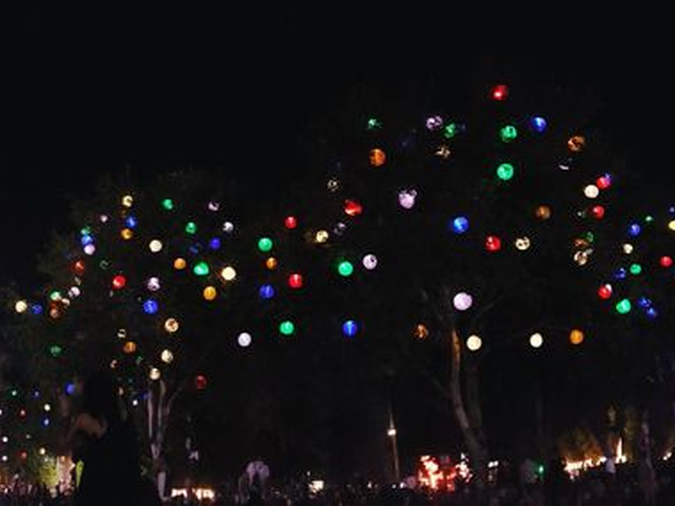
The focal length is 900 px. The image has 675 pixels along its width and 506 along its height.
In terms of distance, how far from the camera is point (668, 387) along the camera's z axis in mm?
37868

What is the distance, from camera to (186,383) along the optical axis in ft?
104

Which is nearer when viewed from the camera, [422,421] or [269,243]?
[269,243]

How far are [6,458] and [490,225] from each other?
223 feet

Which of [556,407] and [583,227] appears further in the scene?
[556,407]

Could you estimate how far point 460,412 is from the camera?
24.1 meters

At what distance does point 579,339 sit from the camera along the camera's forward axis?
23.3m

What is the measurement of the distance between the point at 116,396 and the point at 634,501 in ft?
35.1

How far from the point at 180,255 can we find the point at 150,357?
3271 millimetres

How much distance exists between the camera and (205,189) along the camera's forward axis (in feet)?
98.7

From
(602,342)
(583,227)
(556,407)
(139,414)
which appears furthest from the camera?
(556,407)

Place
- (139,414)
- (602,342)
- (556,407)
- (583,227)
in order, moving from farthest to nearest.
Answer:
(556,407)
(139,414)
(602,342)
(583,227)

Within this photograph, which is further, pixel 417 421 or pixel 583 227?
pixel 417 421

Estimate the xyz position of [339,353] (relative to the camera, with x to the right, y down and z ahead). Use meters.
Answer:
(0.06, 3.22, 29.03)

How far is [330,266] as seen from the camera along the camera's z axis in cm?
2576

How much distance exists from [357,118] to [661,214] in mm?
14523

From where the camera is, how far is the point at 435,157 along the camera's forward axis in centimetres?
2274

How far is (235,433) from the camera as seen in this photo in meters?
42.7

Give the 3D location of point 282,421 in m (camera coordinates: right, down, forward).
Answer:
(-2.46, 7.53, 40.71)

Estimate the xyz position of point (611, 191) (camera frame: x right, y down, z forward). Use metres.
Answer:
(8.62, -1.93, 28.00)

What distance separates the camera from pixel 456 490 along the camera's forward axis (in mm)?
17504

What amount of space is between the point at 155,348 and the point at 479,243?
36.5 feet

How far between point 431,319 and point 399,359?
1.51 metres
